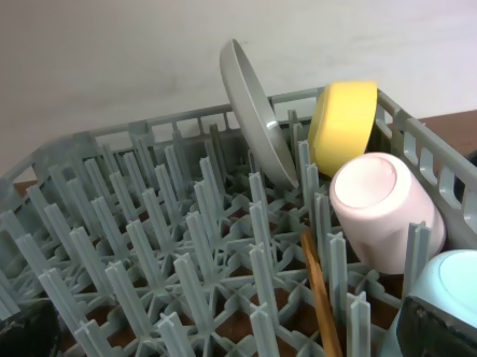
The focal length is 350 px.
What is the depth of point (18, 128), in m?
0.641
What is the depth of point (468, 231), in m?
0.256
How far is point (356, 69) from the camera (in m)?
0.551
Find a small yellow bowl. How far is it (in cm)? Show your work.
Pixel: (341, 125)
Edge pixels: (329, 175), (352, 81)
Size in the image = sqrt((352 - 329)^2 + (175 - 81)^2) = 97 px
Real size ≈ 10.1 cm
Distance = focal length * real size / size in the image = 350 * 10.1 / 97 = 36.4 cm
